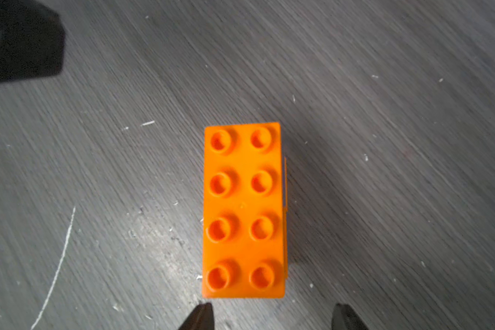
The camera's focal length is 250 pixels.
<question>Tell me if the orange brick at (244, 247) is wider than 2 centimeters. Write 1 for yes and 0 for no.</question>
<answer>1</answer>
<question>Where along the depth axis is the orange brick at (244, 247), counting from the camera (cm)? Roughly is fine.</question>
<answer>9 centimeters</answer>
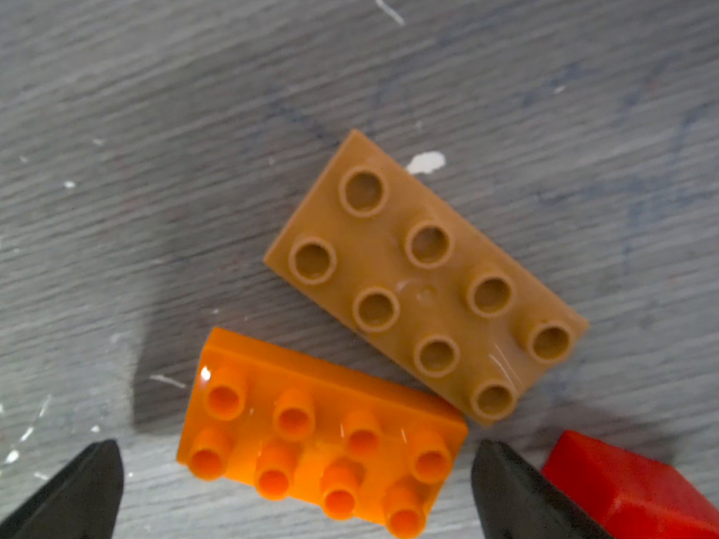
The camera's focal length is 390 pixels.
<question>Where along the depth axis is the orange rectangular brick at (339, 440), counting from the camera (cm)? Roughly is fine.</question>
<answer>9 centimeters</answer>
